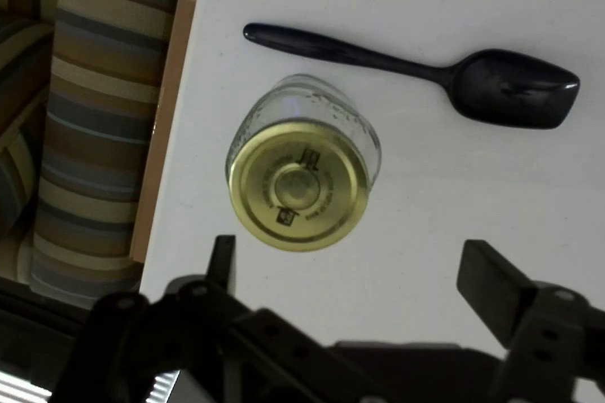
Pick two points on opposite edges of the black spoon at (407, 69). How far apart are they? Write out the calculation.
True size ≈ 24.4 cm
Opposite edges: (252, 42), (574, 100)
Size in the image = sqrt((574 - 252)^2 + (100 - 42)^2) = 327 px
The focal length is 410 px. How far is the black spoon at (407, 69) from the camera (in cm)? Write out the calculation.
Depth = focal length * true size / size in the image = 410 * 24.4 / 327 = 30.6 cm
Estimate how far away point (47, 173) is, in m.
0.457
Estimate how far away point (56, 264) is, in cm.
48.8
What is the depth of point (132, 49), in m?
0.393
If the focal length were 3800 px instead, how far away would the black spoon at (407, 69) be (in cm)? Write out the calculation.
Depth = focal length * true size / size in the image = 3800 * 24.4 / 327 = 283.5 cm
